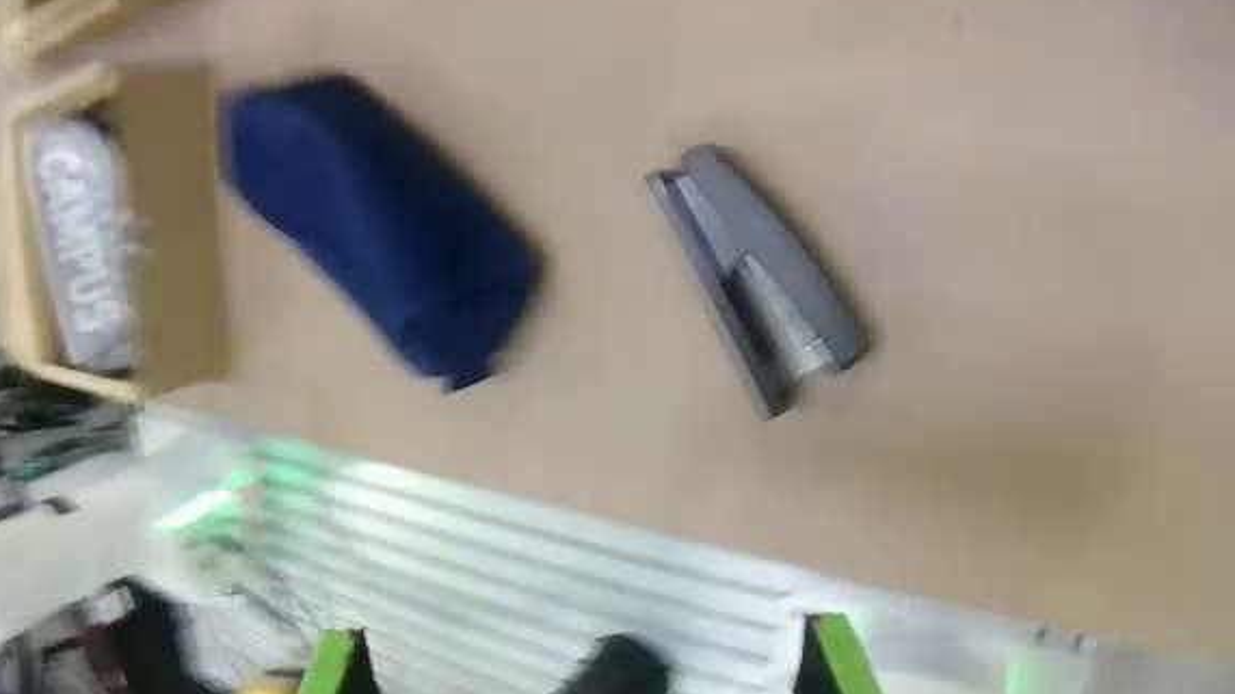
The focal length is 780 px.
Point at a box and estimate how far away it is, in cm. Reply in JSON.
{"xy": [161, 109], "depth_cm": 45.6}
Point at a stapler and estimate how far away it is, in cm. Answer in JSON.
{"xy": [786, 318], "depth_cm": 31.9}
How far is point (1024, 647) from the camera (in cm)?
44.7
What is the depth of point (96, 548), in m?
0.71
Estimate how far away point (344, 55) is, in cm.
41.9
